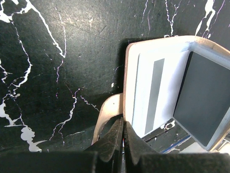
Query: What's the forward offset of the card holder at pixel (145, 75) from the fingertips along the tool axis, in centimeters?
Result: 2.3 cm
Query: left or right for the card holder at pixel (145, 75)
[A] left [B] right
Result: [B] right
